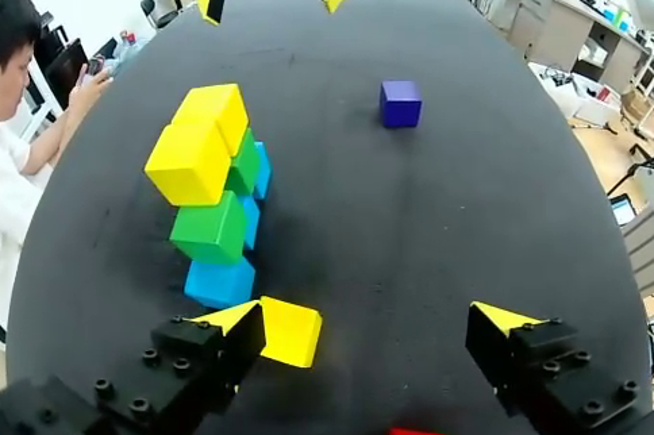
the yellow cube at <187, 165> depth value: 10.2 cm.
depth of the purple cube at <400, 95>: 22.5 cm.
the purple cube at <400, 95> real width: 3.5 cm.
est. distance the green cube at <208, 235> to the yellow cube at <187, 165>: 3.4 cm.
